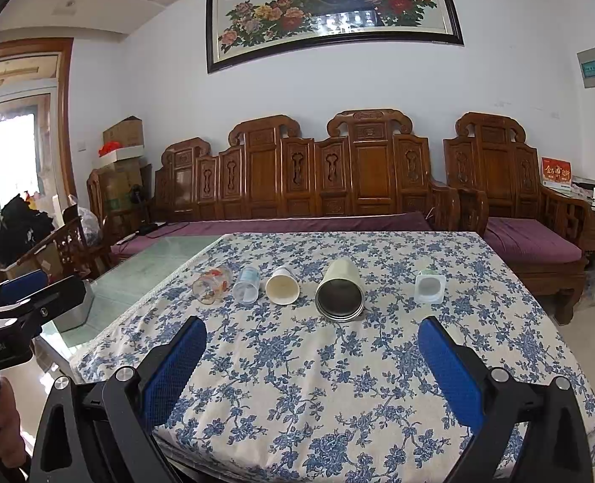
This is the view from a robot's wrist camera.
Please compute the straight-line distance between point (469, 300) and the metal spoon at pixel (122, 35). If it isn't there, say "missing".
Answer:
missing
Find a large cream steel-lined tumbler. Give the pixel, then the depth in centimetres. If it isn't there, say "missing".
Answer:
(340, 293), 47.8 cm
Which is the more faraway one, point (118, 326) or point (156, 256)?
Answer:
Point (156, 256).
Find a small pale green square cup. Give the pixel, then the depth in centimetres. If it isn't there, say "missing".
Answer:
(429, 286), 47.2 cm
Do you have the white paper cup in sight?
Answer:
Yep.
